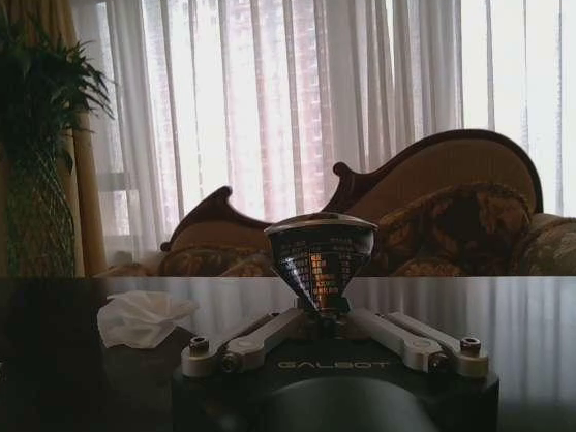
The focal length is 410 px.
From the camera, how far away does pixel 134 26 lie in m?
2.519

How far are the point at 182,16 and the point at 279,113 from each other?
84.9 centimetres

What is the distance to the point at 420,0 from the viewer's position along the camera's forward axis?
2.147 metres

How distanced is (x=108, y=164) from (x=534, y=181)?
2449 mm

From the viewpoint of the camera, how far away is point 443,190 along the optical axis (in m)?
1.440

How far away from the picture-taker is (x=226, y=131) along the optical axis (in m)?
2.454

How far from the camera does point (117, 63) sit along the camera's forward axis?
2.578 meters

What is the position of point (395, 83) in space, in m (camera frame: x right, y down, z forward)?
(0.598, -0.740, 2.216)

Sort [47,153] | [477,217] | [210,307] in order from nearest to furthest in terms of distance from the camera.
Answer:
[210,307], [477,217], [47,153]

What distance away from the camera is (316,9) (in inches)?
88.52

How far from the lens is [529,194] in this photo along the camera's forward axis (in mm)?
1529

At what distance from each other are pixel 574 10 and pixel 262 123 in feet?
5.673

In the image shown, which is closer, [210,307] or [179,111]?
[210,307]

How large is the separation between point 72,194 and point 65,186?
3.50 inches

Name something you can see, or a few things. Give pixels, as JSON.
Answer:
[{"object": "dark crushed can", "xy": [321, 257]}]

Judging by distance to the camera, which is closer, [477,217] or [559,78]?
[477,217]

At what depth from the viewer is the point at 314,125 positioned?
2329 mm

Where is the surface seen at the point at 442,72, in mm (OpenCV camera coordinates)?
(842, -784, 2166)
